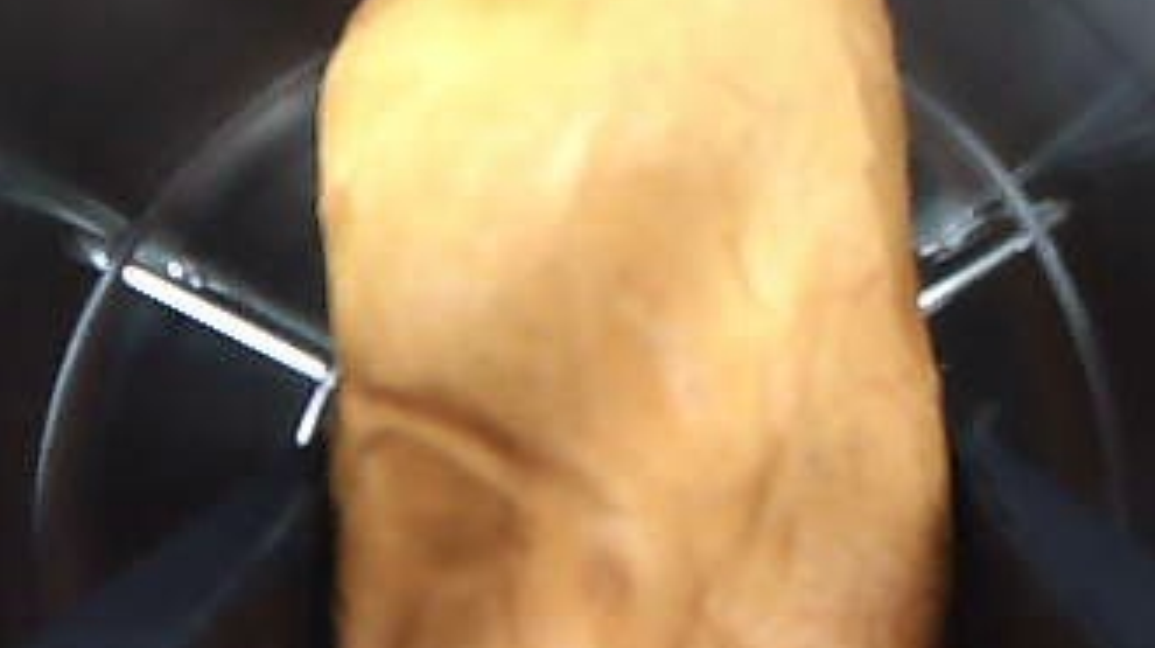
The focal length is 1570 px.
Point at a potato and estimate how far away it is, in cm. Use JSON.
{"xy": [645, 471], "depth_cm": 10.1}
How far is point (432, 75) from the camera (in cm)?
10.7
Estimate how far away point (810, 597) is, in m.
0.10
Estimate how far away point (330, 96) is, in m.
0.11
